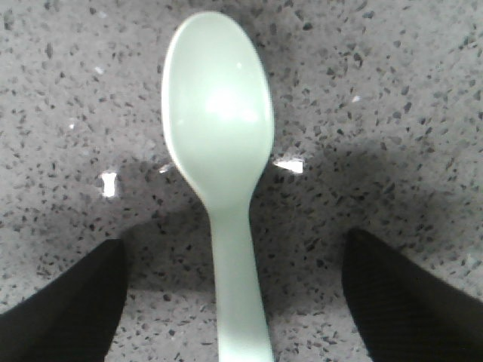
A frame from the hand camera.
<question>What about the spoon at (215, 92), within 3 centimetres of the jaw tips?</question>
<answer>No.</answer>
